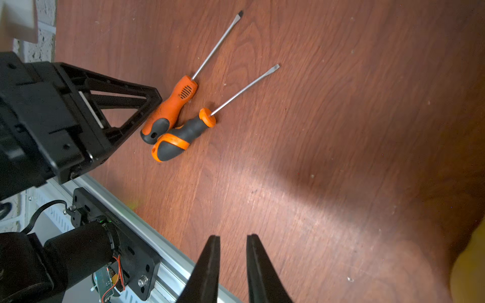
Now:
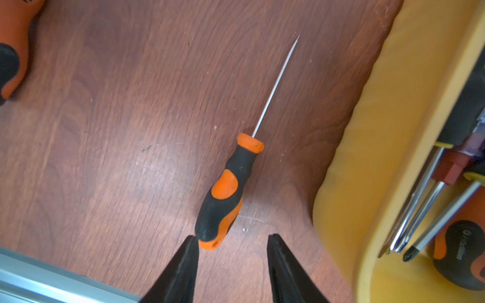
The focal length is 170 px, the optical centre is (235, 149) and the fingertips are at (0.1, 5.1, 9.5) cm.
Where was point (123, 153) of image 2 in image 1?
[238, 193]
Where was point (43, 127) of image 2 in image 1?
[193, 174]
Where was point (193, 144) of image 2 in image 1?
[292, 189]
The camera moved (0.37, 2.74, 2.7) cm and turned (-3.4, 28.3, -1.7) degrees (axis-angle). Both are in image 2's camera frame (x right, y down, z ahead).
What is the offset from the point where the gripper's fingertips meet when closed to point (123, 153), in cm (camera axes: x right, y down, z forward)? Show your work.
Match in image 1: (238, 193)
Lens distortion: small, but non-square pixels can throw off triangulation
Depth by eye: about 12.3 cm
Right of the camera = (x - centre x) * depth / focal length = (123 - 235) * 12.3 / 170 = -8.1 cm
Down from the camera = (y - centre y) * depth / focal length = (153 - 149) * 12.3 / 170 = 0.3 cm
Offset = (right, down, depth) - fingertips = (-8.1, 0.3, 12.3) - (0.1, 5.1, 9.5) = (-8.2, -4.8, 2.8) cm
Between the fingers? no
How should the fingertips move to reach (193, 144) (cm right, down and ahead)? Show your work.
Match in image 1: (292, 189)
Lens distortion: small
Without the rotation = (292, 189) rotated by (3.4, -28.3, 1.7) degrees = (205, 177)
Parallax in y = 177 - 144 = 33 px
Pixels from centre = 177 - 149 = 28 px
Depth = (focal length * move down - pixels from centre * move ahead) / parallax = (170 * 2.74 - 28 * 2.7) / 33 = (465.8 - 75.6) / 33 = 390.2 / 33 = 11.8 cm
Right of the camera = (x - centre x) * depth / focal length = (193 - 235) * 11.8 / 170 = -2.9 cm
Down from the camera = (y - centre y) * depth / focal length = (144 - 149) * 11.8 / 170 = -0.3 cm
Offset = (right, down, depth) - fingertips = (-2.9, -0.3, 11.8) - (0.1, 5.1, 9.5) = (-3.0, -5.4, 2.3) cm
Between the fingers? no
